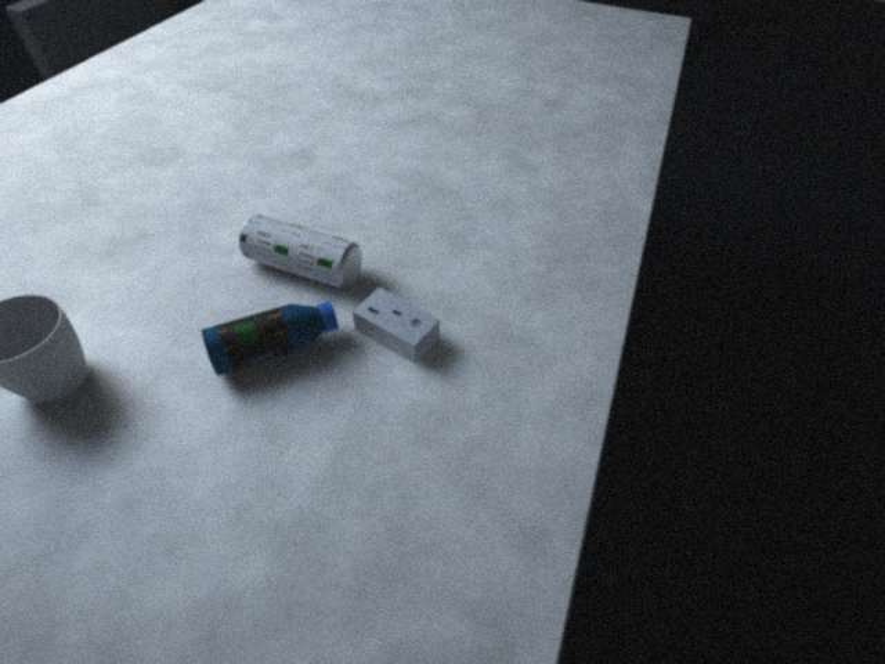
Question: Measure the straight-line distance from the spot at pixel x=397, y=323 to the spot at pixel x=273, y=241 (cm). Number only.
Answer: 17.6

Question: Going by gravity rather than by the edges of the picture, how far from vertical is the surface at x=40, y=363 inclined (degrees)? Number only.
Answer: 4

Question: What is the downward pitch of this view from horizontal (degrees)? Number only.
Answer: 49

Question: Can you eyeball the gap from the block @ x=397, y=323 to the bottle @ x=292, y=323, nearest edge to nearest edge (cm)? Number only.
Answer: 1.8

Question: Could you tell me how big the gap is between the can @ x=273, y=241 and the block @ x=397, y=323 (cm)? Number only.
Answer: 4.1

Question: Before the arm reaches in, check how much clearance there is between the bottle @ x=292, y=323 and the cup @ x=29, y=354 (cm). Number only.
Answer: 11.0

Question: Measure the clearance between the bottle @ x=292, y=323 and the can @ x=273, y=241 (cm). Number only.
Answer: 3.5

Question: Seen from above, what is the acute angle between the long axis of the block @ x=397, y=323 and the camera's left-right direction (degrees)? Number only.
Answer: 34

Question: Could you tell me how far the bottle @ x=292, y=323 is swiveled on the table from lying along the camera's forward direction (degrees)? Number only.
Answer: 63

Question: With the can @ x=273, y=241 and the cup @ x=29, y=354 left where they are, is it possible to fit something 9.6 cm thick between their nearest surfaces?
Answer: yep

